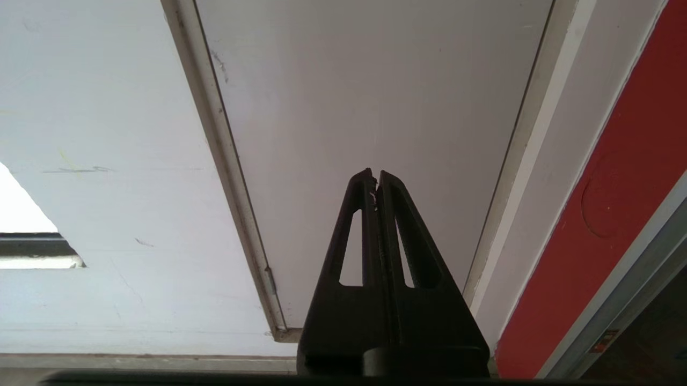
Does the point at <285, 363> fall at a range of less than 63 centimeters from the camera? No
